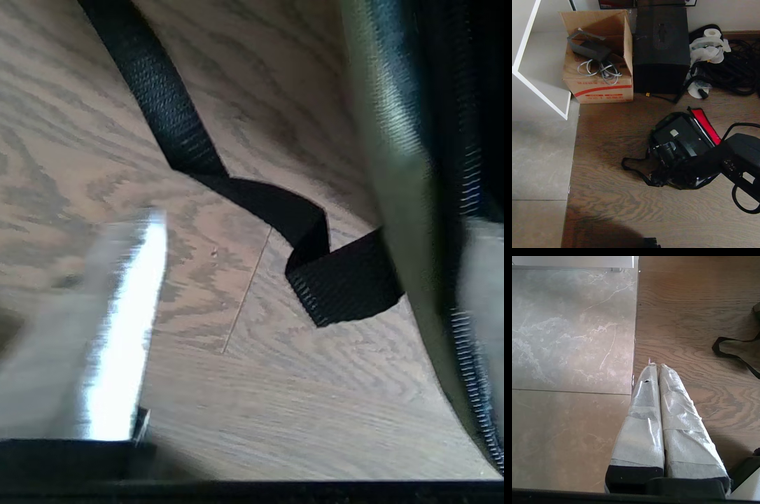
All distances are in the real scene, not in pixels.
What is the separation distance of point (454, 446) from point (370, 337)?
0.505 ft

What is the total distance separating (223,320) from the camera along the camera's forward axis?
321 mm

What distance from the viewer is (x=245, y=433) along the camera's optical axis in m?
0.395

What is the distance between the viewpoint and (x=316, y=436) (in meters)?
0.387

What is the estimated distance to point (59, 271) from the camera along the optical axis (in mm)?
311

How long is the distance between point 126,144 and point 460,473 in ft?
1.312

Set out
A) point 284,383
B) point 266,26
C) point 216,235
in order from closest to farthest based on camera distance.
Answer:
point 266,26, point 216,235, point 284,383

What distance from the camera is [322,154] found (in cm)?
24.6

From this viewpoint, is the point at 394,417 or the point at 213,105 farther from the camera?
the point at 394,417

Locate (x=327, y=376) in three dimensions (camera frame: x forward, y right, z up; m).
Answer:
(0.343, 0.058, -0.096)

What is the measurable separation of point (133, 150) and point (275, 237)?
0.097 m

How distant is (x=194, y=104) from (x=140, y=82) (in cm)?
2.9

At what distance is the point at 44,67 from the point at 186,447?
0.332 meters

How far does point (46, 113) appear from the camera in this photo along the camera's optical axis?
0.819 ft

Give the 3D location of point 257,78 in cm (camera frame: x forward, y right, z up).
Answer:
(22.8, 0.3, 8.8)

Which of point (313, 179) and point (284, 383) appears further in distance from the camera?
point (284, 383)

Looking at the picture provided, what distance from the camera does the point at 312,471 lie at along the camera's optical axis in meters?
0.418

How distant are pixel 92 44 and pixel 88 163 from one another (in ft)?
0.217

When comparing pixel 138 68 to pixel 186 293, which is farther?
pixel 186 293

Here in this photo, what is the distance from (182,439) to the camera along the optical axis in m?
0.408

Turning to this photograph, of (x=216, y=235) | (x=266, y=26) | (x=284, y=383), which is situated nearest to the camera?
(x=266, y=26)

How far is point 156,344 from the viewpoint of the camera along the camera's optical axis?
342 millimetres

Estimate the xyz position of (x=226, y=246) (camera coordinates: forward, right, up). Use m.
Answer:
(0.286, -0.016, 0.004)
